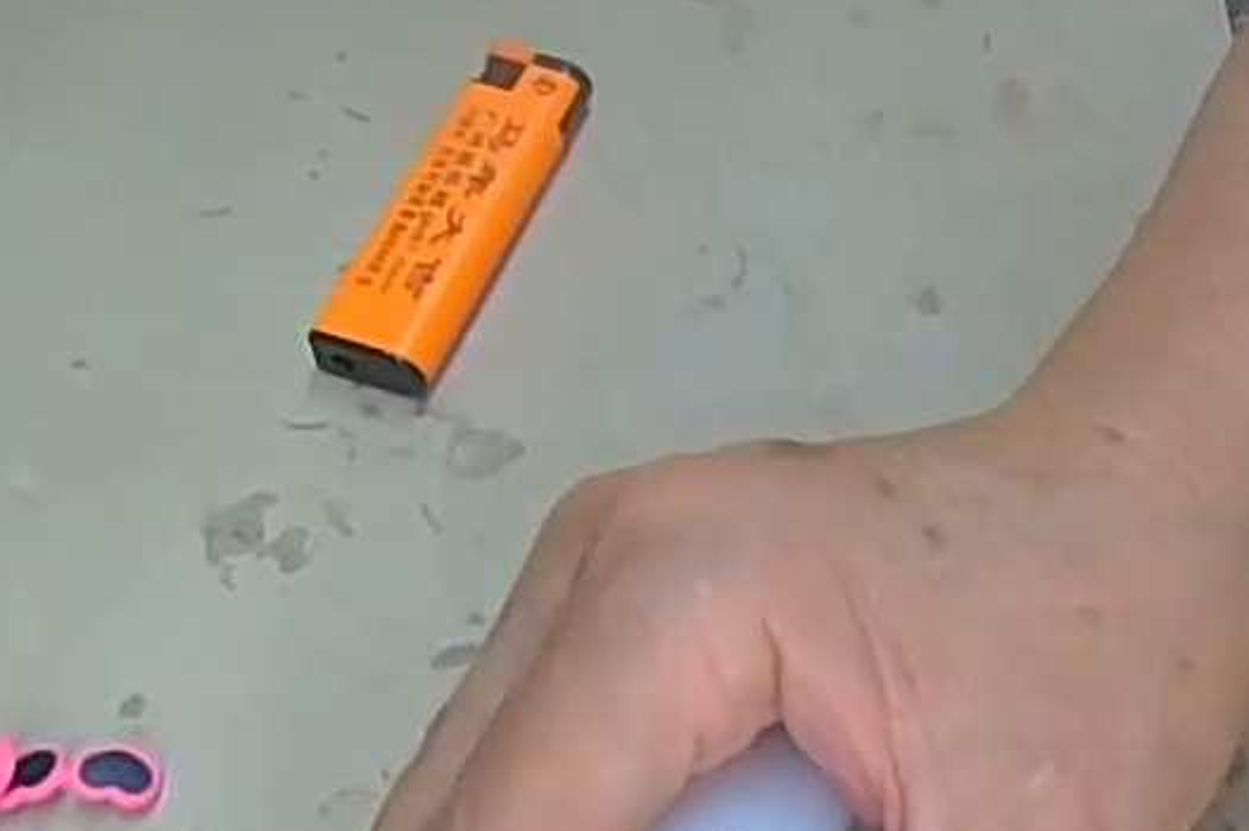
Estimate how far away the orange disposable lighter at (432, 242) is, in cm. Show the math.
Edge pixels: (548, 54), (356, 383)
Actual size ≈ 7.4 cm
Size in pixels = √((548 − 356)² + (383 − 54)²) = 381 px
Focal length ≈ 1540 px
Depth = focal length × actual size ÷ size in pixels = 1540 × 7.4 ÷ 381 = 29.9 cm
